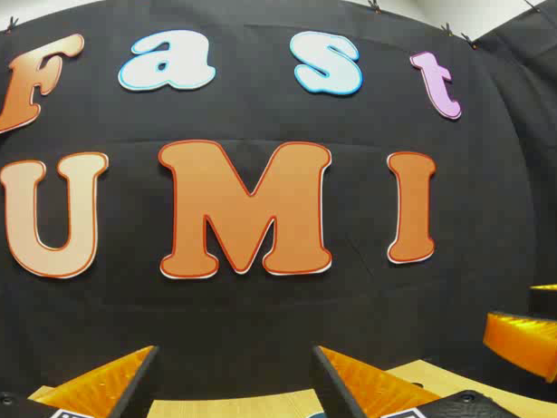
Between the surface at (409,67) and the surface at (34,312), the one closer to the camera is the surface at (34,312).
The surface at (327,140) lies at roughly 63.9 cm from the camera.
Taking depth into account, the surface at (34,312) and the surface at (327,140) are 83.3 cm apart.
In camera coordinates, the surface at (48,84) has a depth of 50.0 cm.
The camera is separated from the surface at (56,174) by 50.1 cm.
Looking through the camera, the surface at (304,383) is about 59.1 cm away.
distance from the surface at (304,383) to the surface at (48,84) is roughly 108.0 cm
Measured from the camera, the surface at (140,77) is 55.8 cm away.
